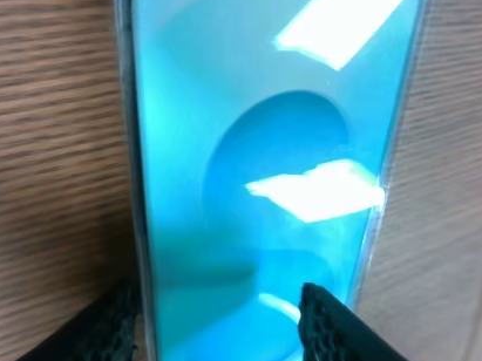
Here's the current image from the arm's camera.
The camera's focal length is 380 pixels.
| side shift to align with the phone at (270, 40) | right 1.0 cm |
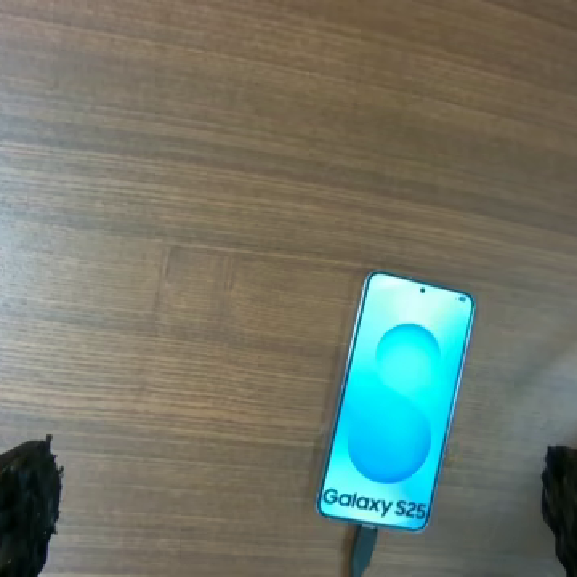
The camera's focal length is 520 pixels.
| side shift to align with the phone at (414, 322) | right 6.2 cm |
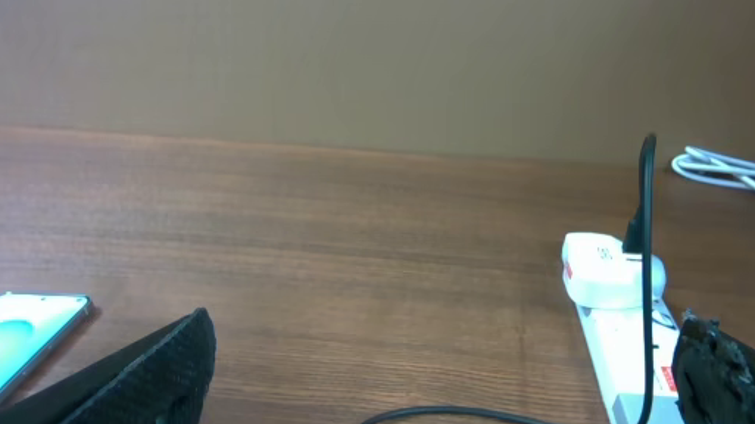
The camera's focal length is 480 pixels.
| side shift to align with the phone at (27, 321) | left 28.8 cm |
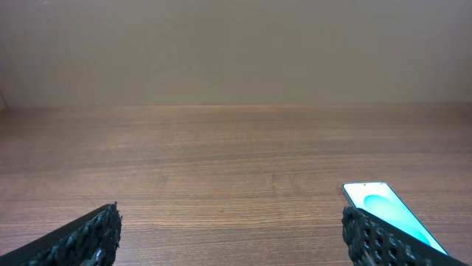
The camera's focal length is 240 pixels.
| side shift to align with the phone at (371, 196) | right 19.2 cm |
